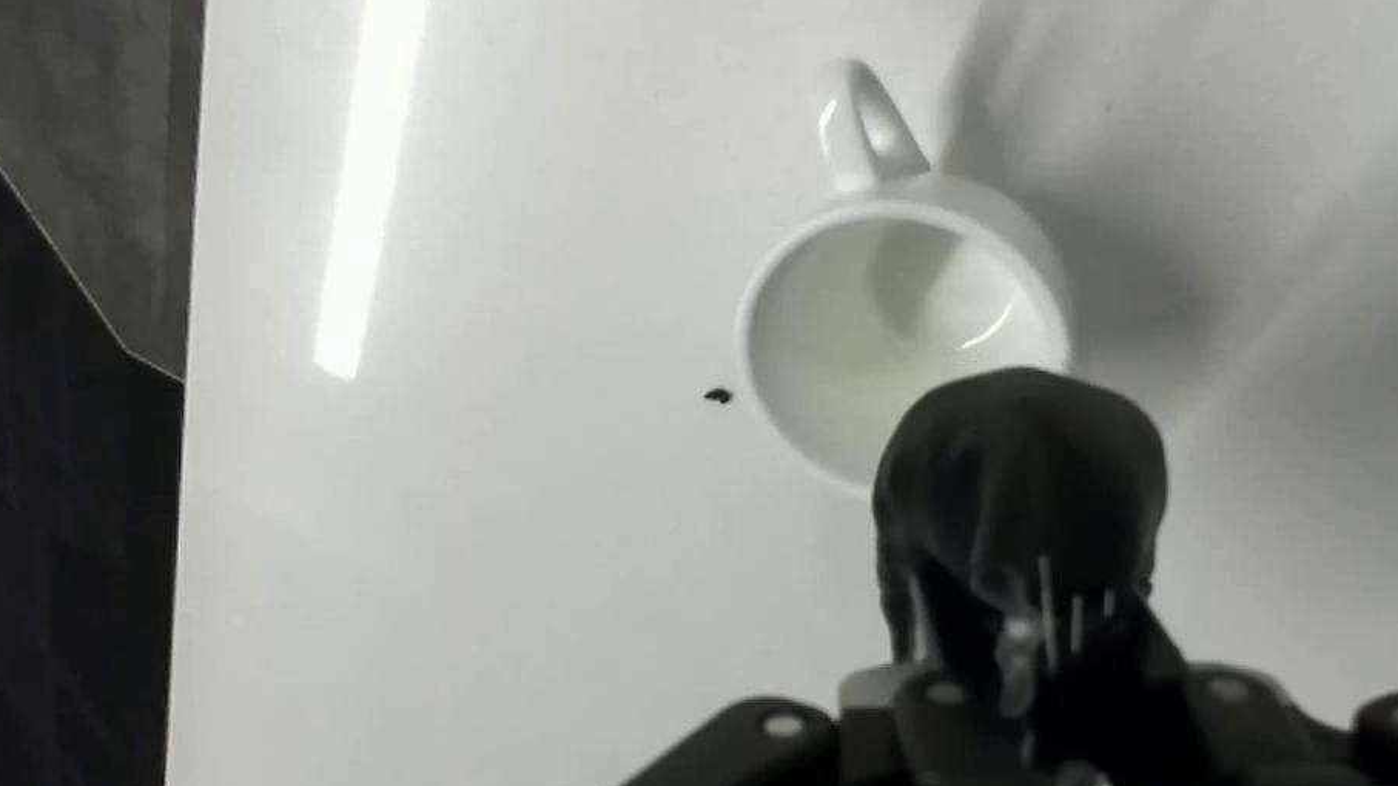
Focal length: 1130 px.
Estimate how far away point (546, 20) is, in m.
0.234
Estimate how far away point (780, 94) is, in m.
0.229
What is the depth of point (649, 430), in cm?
29.0
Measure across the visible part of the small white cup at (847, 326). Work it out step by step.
Real size ≈ 5.8 cm
Edges: (764, 417), (979, 183)
Size in the image = √((979 − 764)² + (417 − 183)²) = 318 px
